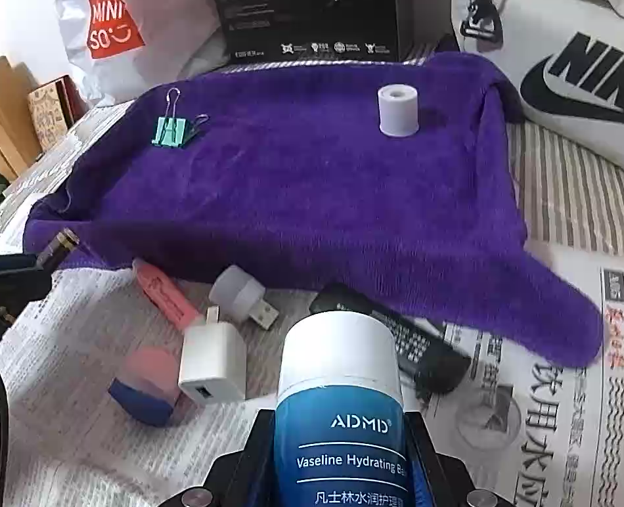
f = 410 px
* **measured depth of the point at (526, 14):** 23.0 centimeters
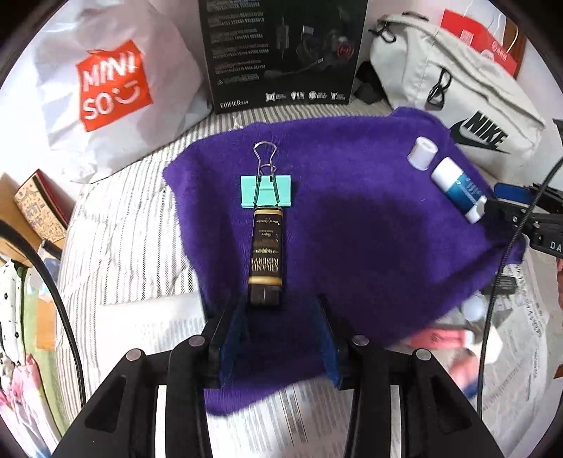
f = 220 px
* **measured depth of the purple towel @ (369, 229):** 17.2 centimeters
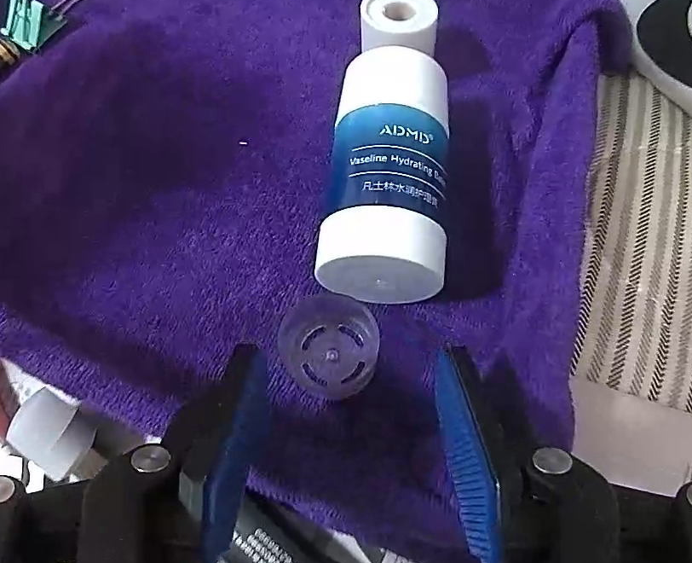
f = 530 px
* **measured depth of the white lid @ (51, 426):** 13.1 centimeters
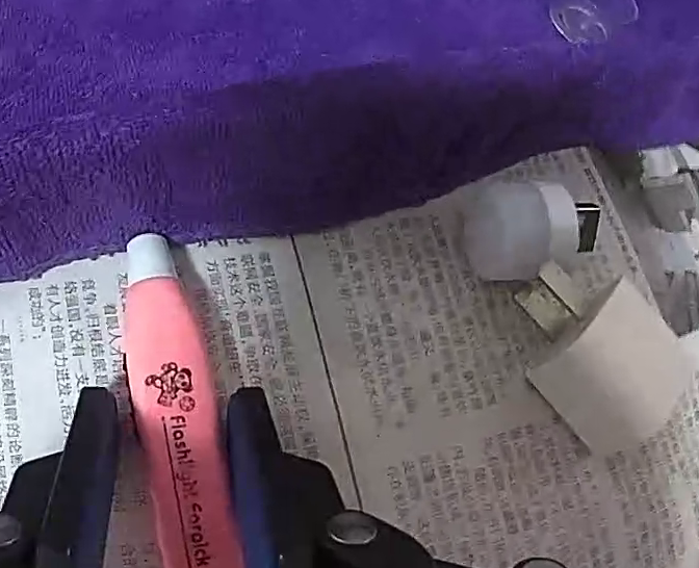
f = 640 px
* **measured depth of the point at (458, 458):** 13.5 centimeters
